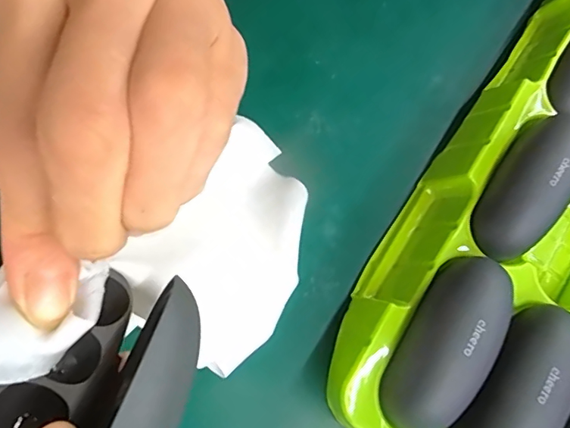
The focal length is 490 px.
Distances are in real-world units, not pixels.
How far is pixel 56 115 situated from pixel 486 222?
6.26 inches

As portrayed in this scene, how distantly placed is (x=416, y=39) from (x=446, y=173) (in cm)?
7.9

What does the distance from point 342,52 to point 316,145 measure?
53 millimetres

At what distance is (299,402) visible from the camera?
0.643ft

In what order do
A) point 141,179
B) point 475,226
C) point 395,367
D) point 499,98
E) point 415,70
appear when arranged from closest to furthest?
point 141,179
point 395,367
point 475,226
point 499,98
point 415,70

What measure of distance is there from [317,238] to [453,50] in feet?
0.395

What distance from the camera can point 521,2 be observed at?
26.0 cm

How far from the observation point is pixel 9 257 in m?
0.115

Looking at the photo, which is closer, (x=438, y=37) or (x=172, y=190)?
(x=172, y=190)

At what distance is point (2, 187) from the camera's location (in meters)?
0.112

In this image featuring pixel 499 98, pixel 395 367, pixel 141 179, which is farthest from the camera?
pixel 499 98

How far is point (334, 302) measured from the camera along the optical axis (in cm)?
20.6

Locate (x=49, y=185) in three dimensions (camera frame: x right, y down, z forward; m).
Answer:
(-0.049, -0.006, 0.098)

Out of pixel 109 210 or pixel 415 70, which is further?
pixel 415 70

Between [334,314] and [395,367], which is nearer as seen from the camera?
[395,367]

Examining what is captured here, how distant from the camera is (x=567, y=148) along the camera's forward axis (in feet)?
0.618

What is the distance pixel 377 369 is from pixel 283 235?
0.061 m

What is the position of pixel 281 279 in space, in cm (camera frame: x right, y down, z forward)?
(-0.2, 2.6, 19.3)

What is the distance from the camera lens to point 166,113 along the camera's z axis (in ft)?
0.319

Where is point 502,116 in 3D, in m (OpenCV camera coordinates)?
(0.093, -0.042, 0.213)

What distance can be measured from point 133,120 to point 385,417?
0.437 ft

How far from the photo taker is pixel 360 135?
23.2 cm

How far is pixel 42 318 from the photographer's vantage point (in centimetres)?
11.6
